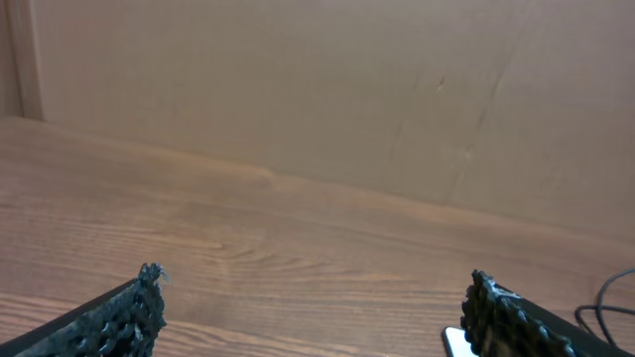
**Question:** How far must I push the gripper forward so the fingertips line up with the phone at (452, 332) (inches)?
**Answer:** 6.9 inches

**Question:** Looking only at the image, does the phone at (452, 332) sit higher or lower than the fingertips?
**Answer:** Lower

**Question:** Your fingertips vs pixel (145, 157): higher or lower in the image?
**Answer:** Lower

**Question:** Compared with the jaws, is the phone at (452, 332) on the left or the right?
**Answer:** Right

